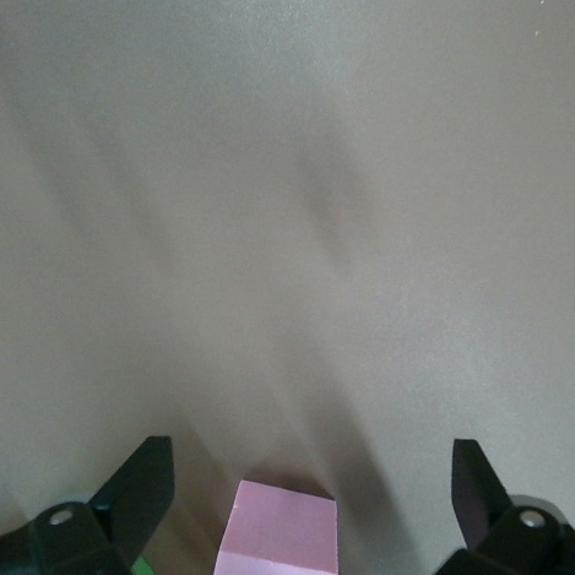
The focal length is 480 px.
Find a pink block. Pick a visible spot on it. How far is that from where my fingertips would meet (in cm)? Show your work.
Where the fingertips would meet: at (312, 465), depth ≈ 16.4 cm
Pink block: at (282, 532), depth ≈ 26.0 cm
Ahead = object depth − fingertip depth = 26.0 − 16.4 = 9.6 cm
Right of the fingertips ≈ -2.2 cm
Down from the fingertips ≈ 7.3 cm
Distance = √(ahead² + right² + down²) = √(9.6² + (-2.2)² + 7.3²) = 12.3 cm
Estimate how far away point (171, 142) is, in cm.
25.2
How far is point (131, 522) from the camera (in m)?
0.123
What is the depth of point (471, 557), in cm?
8.5
